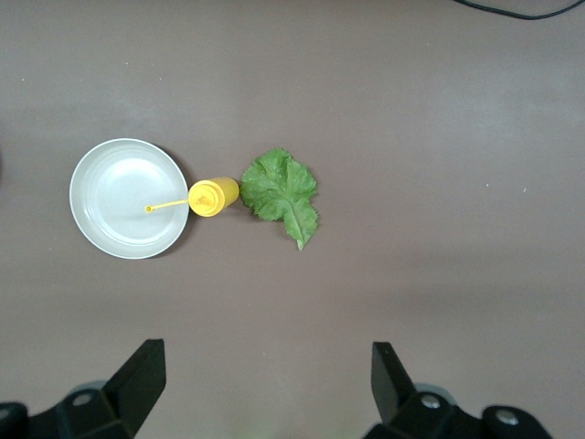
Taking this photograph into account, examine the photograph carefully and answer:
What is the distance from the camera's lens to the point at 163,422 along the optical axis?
0.666 m

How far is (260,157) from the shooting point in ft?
1.896

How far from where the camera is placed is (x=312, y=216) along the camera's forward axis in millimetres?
592

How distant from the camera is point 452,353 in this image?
0.639 metres

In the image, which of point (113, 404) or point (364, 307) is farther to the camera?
point (364, 307)

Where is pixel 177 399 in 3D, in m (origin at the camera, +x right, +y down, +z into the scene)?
(-0.219, 0.334, 0.658)

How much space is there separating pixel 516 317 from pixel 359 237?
322 mm

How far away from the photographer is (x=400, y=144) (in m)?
0.584

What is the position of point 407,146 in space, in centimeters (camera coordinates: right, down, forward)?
(18.6, -12.3, 58.5)

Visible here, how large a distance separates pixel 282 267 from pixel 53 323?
1.416 ft

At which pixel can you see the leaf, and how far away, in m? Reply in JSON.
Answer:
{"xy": [282, 190], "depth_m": 0.584}

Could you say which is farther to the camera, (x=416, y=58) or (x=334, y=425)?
(x=334, y=425)

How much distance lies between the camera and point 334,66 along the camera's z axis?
567mm

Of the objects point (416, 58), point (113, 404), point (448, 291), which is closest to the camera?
point (113, 404)

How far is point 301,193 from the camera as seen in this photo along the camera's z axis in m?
0.582

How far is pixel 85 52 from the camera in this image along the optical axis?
0.567 metres

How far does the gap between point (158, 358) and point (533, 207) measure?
653mm

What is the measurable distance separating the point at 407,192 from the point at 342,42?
10.43 inches
